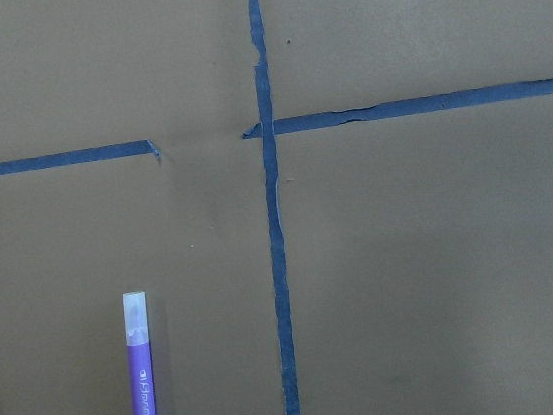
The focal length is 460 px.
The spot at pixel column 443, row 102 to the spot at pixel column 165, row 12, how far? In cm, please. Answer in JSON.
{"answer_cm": 21}
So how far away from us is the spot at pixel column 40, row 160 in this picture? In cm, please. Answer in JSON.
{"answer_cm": 36}
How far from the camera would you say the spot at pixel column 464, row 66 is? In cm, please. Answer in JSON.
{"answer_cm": 29}
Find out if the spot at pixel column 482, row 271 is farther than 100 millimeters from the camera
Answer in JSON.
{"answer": true}
